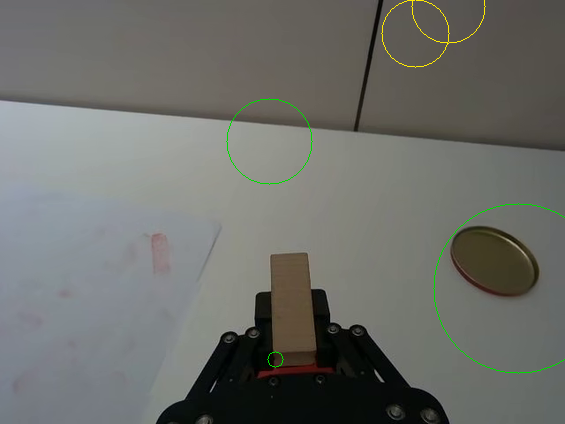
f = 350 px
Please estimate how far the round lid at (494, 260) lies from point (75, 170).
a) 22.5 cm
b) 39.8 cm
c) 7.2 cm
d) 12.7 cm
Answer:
b)
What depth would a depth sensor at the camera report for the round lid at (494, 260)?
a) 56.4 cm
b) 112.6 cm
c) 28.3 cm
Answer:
c)
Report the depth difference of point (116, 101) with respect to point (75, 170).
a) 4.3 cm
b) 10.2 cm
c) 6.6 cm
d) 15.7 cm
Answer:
c)
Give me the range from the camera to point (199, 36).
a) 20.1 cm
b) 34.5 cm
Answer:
b)
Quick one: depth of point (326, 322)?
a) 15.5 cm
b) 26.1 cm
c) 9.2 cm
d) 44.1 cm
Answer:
a)
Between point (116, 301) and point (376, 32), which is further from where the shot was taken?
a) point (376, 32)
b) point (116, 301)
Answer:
a)
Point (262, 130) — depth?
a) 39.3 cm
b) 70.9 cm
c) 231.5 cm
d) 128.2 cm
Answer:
a)
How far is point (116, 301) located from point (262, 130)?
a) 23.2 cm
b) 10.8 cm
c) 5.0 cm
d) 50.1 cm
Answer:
a)
